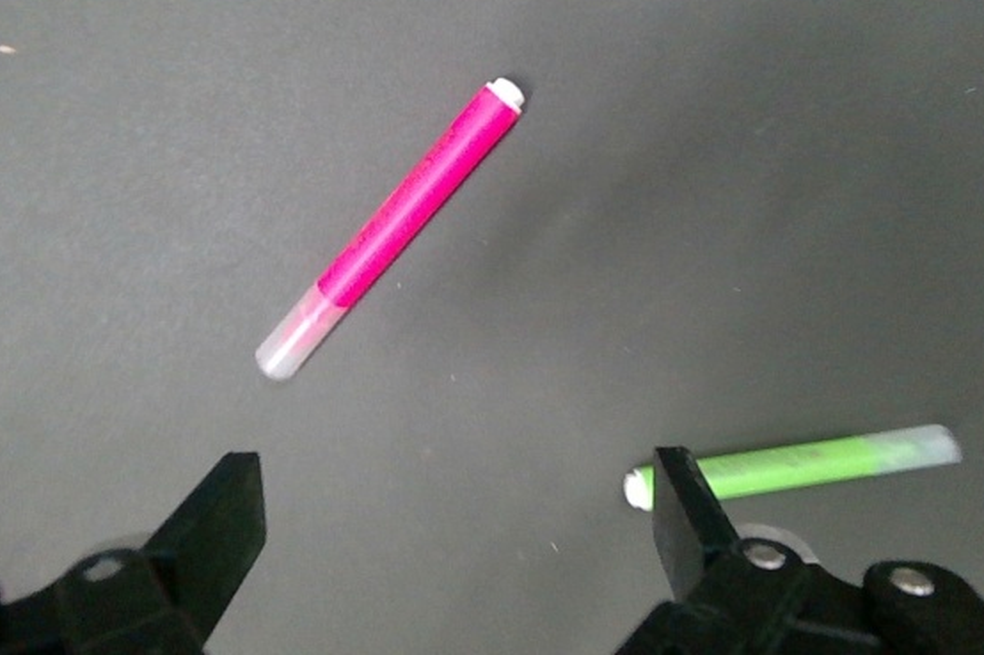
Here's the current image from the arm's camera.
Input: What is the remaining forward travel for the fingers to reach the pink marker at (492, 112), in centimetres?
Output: Roughly 8.3 cm
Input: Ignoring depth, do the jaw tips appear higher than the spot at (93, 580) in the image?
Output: Yes
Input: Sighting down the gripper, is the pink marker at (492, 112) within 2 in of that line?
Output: No
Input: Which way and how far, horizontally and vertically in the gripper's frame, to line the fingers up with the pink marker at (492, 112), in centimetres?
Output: 0.6 cm right, 9.8 cm up
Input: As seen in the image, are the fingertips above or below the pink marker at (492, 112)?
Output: Below
